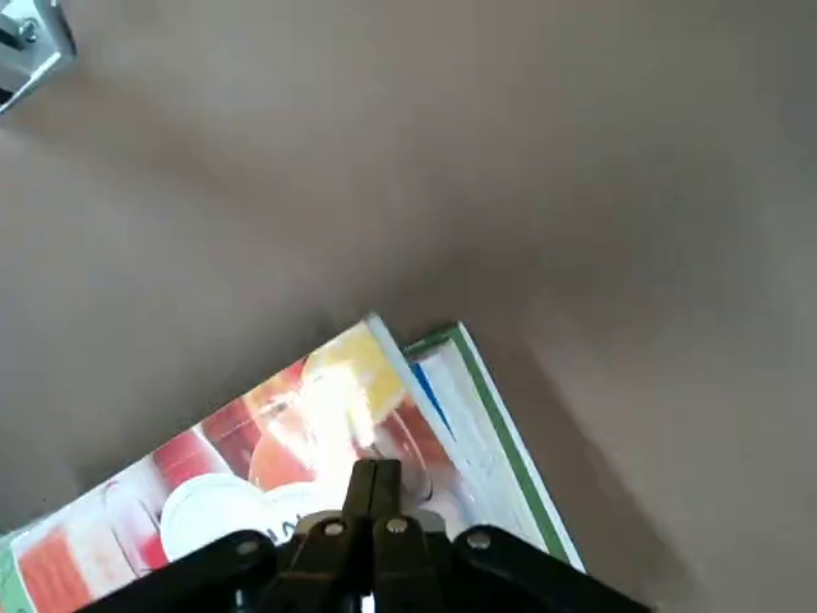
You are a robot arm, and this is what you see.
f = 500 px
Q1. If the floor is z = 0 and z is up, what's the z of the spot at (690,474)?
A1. 0.0 cm

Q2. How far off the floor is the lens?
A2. 20.0 cm

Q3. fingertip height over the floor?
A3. 5.5 cm

